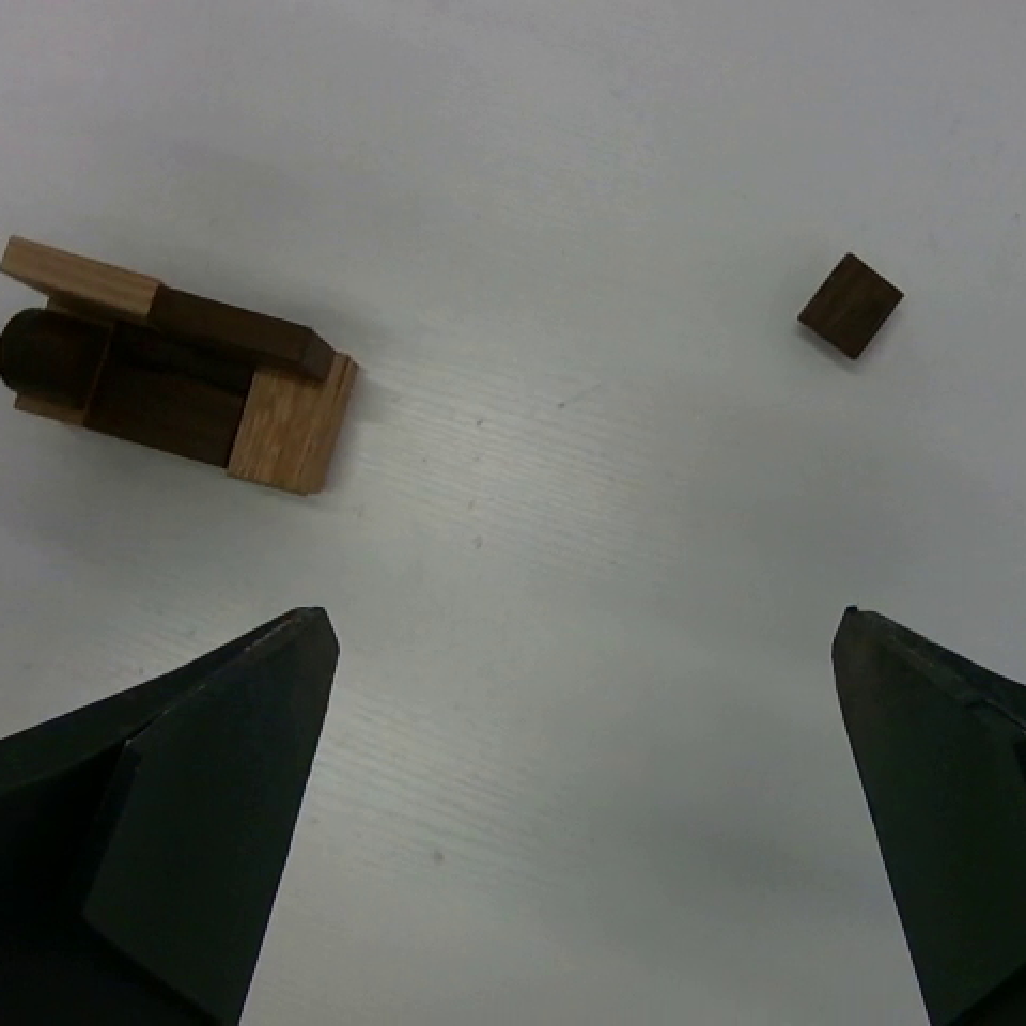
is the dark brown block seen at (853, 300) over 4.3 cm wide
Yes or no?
No

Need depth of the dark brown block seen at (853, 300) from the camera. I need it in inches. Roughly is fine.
About 14 in.

